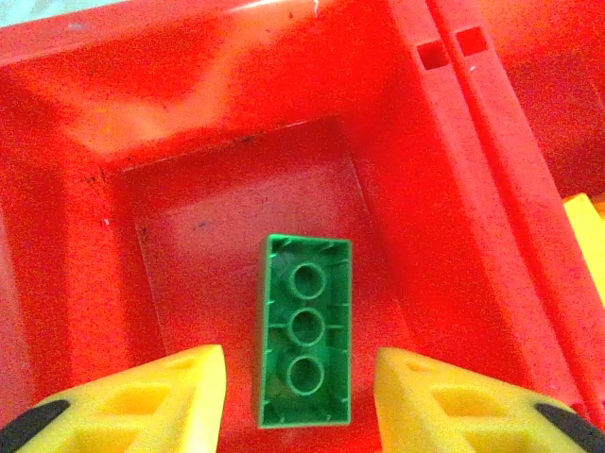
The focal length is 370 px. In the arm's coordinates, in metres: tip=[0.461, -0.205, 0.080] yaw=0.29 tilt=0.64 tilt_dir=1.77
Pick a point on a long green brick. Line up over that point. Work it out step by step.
Long green brick: pixel (303, 310)
Spot straight below the gripper: (292, 346)
Offset right in the picture ≈ 0.004 m
Offset up in the picture ≈ 0.012 m
Picture right, in the arm's axes = (cos(yaw), sin(yaw)) = (cos(0.29), sin(0.29)) = (0.958, 0.286)
Picture up, in the arm's axes = (-sin(yaw), cos(yaw)) = (-0.286, 0.958)
Move = offset right × picture right + offset up × picture up = 0.004 × (0.958, 0.286) + 0.012 × (-0.286, 0.958) = (0.000, 0.013) m
Target = tip + move = (0.461, -0.205) + (0.000, 0.013) = (0.461, -0.192) m
Distance to move = √(0.000² + 0.013²) = 0.013 m
Lined up to begin with (within 0.02 m)? 0.013 < 0.02, so yes
